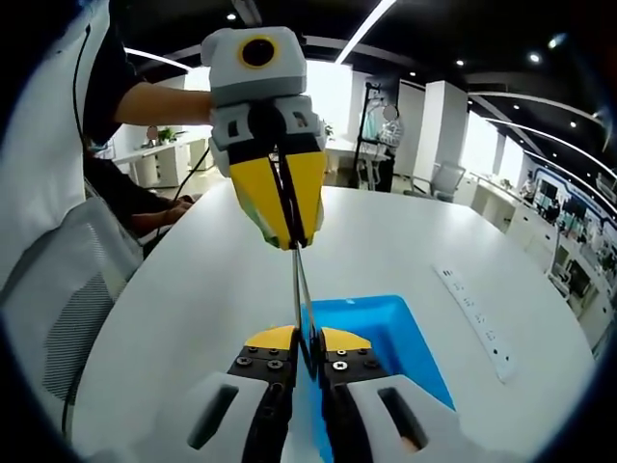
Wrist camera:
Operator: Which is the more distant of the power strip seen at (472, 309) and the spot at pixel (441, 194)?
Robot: The spot at pixel (441, 194) sits farther back.
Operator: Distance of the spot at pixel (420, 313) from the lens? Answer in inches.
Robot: Depth: 10.3 inches.
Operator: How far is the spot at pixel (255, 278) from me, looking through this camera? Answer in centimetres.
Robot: Roughly 30.3 centimetres from the viewpoint.
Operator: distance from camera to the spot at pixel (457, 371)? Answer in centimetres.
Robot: It's roughly 16.7 centimetres from the lens.
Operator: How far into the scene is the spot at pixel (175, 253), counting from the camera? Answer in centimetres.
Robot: That's 32.6 centimetres.
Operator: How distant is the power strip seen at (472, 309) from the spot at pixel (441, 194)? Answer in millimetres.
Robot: That's roughly 2110 millimetres.
